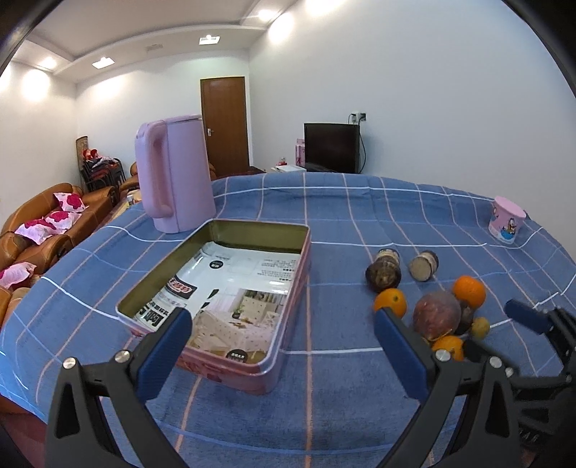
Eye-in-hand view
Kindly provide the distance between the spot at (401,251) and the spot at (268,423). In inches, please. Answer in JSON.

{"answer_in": 11.5}

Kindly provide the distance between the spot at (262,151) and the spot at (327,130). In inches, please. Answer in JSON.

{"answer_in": 86.2}

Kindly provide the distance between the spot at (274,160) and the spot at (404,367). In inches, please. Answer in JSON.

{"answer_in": 139.4}

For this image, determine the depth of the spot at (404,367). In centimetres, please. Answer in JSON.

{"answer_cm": 6.9}

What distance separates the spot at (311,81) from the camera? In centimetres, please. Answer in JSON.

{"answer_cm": 188.7}

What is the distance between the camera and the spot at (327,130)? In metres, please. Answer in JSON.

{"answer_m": 1.718}

